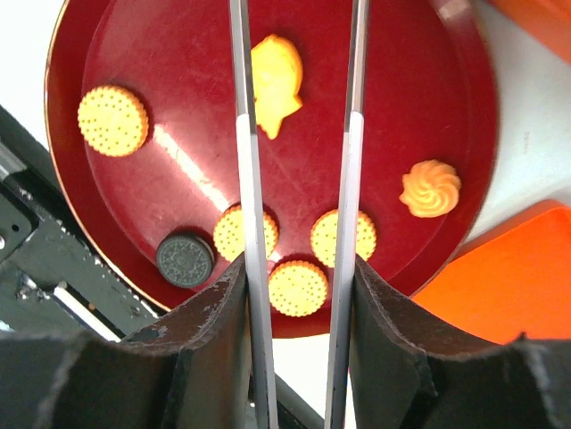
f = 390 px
**Is the distance from the camera to the embossed dark round seen at column 184, row 259 smaller than the distance from the camera to the orange fish seen at column 276, row 85? Return a boolean.**
false

**Estimate the distance between the camera and the piped swirl seen at column 433, row 188. Say it as you would aloud.**
ten inches

**what depth is the dark red plate seen at column 164, row 72 at
Say it as you would aloud.**
eleven inches

**In this picture, how far from the camera is point column 149, row 113? Say it as you would aloud.**
eleven inches

